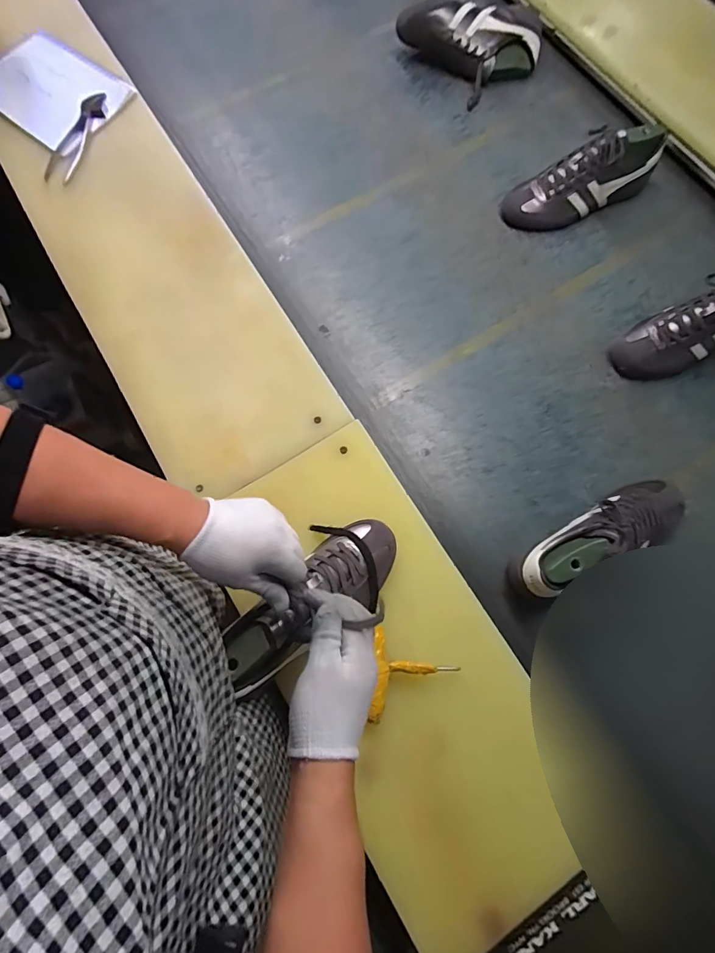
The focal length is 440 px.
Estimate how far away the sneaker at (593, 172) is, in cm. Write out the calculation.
Opposite edges: (499, 215), (666, 139)
Real size across the view ≈ 31.2 cm
Size in pixels = √((666 − 499)² + (215 − 139)²) = 183 px
Distance = focal length × real size ÷ size in pixels = 440 × 31.2 ÷ 183 = 75.0 cm
